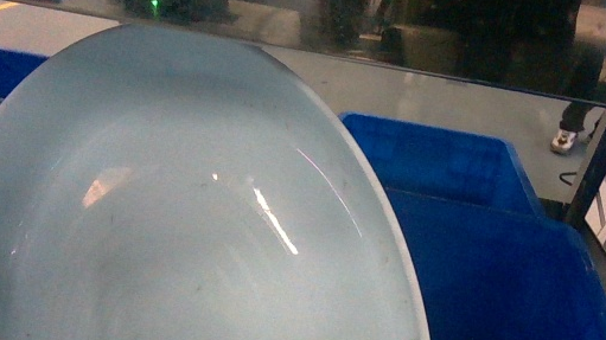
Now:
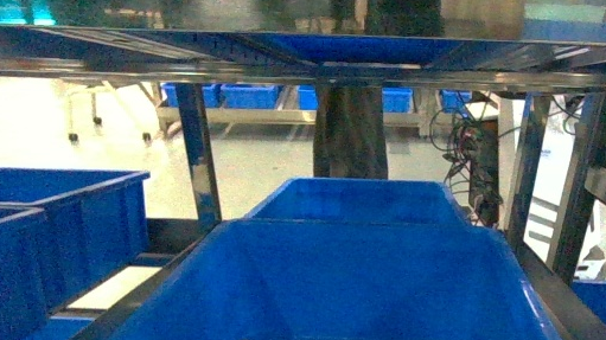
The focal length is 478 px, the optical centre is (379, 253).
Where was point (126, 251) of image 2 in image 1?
hidden
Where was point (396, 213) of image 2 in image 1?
[452, 168]
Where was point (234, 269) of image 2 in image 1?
hidden
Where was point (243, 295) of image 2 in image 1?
hidden
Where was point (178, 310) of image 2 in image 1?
hidden
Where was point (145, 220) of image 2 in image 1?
hidden
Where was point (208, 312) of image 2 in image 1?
hidden
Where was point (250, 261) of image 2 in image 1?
hidden
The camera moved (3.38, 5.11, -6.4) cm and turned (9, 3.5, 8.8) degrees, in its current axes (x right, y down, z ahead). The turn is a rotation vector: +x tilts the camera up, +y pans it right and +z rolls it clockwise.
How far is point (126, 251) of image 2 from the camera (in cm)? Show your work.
In image 1: hidden, so can't triangulate
Estimated depth ≈ 98.2 cm
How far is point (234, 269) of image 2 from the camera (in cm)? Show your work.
In image 1: hidden, so can't triangulate
Estimated depth ≈ 56.7 cm
